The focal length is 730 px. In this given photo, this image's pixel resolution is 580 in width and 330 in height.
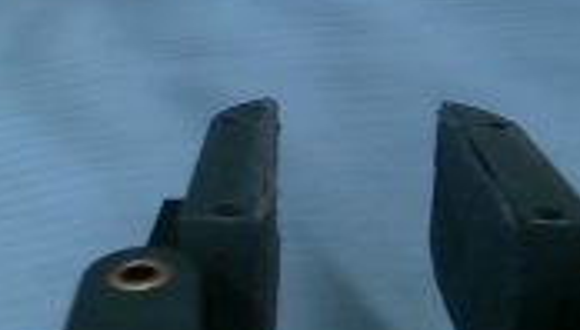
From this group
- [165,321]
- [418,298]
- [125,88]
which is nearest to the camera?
[165,321]

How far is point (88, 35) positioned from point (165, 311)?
12.2cm

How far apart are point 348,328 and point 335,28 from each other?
2.85 inches

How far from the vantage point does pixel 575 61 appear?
6.20 inches

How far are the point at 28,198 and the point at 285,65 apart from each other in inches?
2.43

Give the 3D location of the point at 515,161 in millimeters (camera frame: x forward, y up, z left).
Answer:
(81, 0, -25)

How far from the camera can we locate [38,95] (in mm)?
163

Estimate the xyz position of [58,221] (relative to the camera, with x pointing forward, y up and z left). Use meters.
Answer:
(0.146, -0.011, 0.046)

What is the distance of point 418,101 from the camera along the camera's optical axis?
15.5cm

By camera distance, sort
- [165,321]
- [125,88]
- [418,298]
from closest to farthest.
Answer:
[165,321] → [418,298] → [125,88]

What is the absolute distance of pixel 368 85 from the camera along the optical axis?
0.519 feet

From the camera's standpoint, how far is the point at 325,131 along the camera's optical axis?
0.152 metres

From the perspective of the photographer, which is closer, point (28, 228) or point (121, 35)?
point (28, 228)

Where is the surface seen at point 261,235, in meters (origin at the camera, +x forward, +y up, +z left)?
(0.075, -0.007, 0.003)

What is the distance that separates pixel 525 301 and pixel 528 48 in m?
0.103

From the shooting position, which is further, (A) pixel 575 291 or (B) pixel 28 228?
(B) pixel 28 228

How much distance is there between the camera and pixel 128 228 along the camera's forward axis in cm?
14.4

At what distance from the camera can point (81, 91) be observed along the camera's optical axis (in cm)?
16.3

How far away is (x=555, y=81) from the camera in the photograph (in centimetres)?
15.5

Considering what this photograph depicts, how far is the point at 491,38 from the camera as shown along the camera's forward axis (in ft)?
0.533

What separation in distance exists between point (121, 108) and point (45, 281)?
1.64 inches

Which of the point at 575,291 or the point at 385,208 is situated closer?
the point at 575,291

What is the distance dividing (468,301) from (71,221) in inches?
3.53
